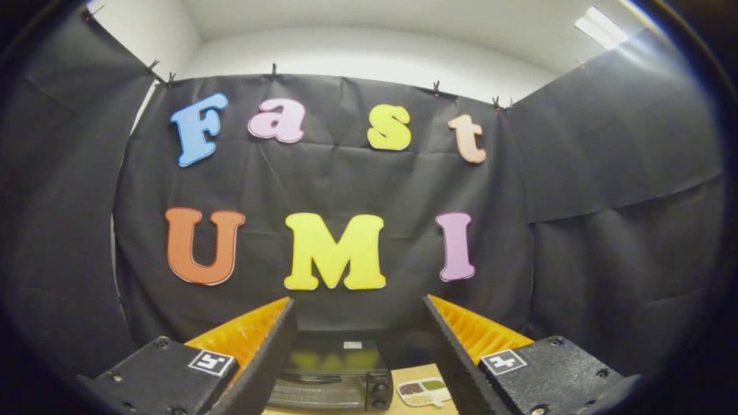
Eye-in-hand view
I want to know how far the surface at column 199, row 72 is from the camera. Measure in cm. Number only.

108.7

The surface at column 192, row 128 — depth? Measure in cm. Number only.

77.2

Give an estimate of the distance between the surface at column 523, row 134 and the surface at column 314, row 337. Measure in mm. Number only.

1387

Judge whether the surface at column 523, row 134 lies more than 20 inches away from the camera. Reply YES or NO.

YES.

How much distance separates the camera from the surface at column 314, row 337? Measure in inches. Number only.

27.7

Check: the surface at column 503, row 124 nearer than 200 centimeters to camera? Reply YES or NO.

YES.

